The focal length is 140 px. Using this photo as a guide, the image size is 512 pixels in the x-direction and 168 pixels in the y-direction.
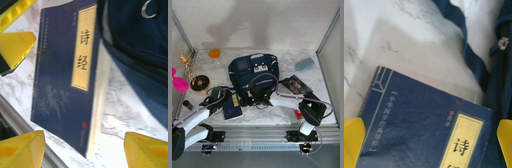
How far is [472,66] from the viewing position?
0.165 m

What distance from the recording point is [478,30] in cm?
17.1

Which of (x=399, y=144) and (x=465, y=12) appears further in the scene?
(x=465, y=12)

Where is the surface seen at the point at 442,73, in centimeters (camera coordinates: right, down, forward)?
(1.6, -1.1, 14.6)

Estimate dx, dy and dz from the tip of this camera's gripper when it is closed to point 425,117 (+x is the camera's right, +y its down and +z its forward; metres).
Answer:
(-0.004, 0.000, 0.026)

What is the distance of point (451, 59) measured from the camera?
15.1cm

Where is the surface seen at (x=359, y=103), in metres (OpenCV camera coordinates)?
(-0.053, 0.015, 0.106)

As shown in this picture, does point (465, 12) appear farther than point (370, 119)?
Yes

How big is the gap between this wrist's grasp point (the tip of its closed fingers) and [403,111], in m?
0.029

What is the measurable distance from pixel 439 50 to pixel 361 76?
0.257 ft

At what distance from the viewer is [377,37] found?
0.359 feet

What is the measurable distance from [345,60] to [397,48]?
0.041 m

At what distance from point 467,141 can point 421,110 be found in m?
0.062

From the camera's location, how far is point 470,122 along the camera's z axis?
138mm

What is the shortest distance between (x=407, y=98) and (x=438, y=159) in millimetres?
68

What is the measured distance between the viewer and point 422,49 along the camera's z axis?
0.131 metres

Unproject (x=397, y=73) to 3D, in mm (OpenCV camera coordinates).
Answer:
(-24, -8, 108)

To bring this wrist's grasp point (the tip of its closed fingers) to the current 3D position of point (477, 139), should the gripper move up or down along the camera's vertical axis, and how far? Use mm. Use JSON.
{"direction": "down", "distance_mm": 29}

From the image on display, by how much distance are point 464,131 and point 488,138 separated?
31 mm

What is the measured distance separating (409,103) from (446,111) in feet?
0.121

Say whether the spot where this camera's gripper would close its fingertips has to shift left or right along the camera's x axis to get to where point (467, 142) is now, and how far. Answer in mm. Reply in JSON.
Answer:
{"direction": "right", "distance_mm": 38}

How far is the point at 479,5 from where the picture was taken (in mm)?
167

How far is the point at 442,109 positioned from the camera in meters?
0.128

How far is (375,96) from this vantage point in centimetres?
10.1
